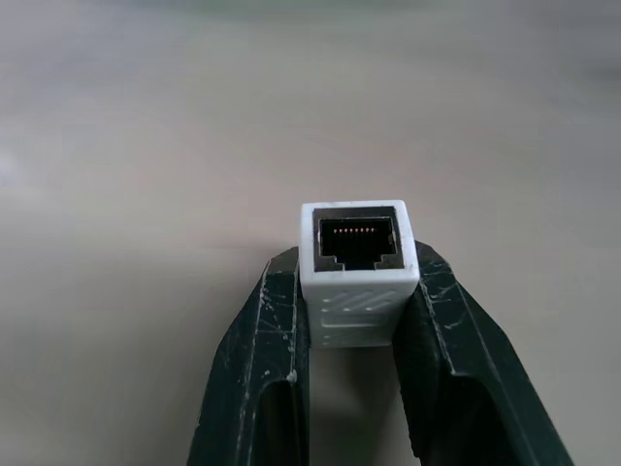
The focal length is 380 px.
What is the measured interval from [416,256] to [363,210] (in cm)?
1.5

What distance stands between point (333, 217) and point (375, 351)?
36 mm

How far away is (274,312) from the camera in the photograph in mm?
67

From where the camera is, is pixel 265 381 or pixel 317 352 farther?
pixel 317 352

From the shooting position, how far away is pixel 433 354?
0.202ft

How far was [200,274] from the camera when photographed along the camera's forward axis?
0.10 metres

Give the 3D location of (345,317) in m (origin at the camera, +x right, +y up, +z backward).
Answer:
(0.007, -0.017, -0.078)

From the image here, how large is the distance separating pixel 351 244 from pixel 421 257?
0.048 feet

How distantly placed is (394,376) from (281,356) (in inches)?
1.55

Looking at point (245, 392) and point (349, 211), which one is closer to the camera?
point (245, 392)

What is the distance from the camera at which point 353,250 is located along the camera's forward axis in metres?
0.08

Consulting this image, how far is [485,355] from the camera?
0.196 ft

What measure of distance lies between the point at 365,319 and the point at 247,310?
2.5 centimetres

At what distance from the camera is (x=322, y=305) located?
0.07 metres

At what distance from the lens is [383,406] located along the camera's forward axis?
8.5 centimetres

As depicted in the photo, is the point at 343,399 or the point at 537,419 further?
the point at 343,399

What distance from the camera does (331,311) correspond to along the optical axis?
76mm

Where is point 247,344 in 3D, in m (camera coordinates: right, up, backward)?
(-0.010, -0.018, -0.063)

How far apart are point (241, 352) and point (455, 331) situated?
0.115 ft

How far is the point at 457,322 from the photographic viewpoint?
0.06 m

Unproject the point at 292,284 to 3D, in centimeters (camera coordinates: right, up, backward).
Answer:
(-0.4, -1.0, -7.3)
